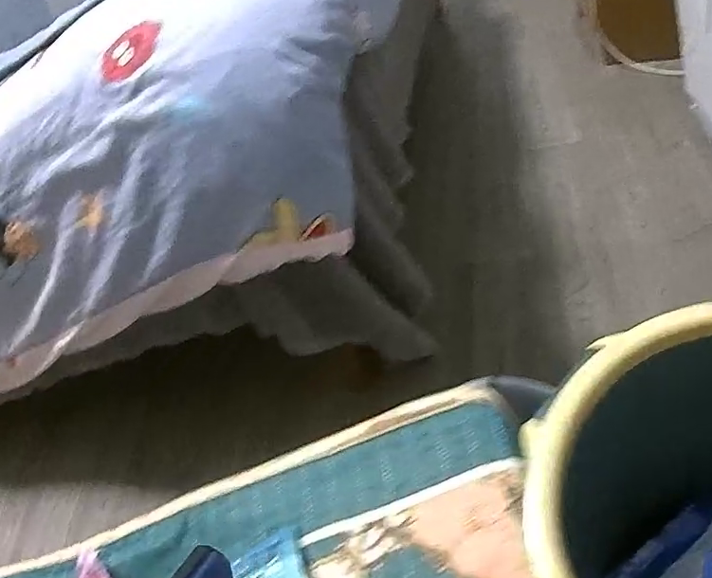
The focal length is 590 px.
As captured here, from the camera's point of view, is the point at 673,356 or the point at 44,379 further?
the point at 44,379

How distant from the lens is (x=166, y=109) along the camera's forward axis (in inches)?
18.34

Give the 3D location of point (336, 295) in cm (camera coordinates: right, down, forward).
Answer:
(-2.1, 0.6, 61.0)

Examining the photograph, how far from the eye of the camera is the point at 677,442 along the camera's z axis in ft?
1.17

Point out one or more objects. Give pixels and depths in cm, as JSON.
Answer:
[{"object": "blue wrapper", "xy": [665, 551], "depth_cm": 37.0}]

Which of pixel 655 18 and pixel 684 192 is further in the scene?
pixel 655 18

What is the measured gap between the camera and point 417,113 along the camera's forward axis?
1314 millimetres

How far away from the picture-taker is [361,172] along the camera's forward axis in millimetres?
679

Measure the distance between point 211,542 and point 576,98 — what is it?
111.6 centimetres

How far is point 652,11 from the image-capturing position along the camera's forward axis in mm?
1078

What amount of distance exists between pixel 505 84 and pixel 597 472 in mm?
1159

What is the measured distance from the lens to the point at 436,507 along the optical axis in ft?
1.05

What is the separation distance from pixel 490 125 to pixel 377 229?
64.8 centimetres

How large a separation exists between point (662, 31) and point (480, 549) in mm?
1259

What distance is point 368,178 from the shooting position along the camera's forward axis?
69.0 cm

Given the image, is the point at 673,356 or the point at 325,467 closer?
the point at 673,356

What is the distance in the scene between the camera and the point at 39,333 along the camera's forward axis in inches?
26.38

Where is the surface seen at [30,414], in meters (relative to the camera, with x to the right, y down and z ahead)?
(-0.680, 0.219, 1.048)
